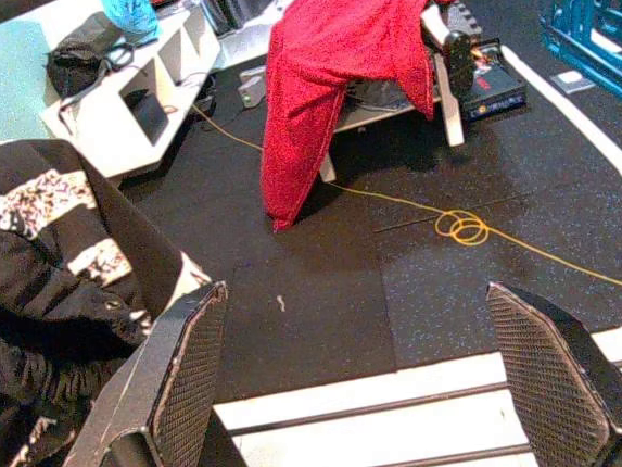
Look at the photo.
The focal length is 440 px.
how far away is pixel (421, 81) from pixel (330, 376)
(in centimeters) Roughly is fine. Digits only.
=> 73
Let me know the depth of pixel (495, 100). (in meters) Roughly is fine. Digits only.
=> 1.41
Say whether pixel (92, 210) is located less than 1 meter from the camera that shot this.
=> yes
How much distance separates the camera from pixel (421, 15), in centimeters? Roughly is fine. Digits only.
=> 106
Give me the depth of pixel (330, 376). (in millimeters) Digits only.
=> 968
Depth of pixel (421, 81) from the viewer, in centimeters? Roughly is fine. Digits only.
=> 107
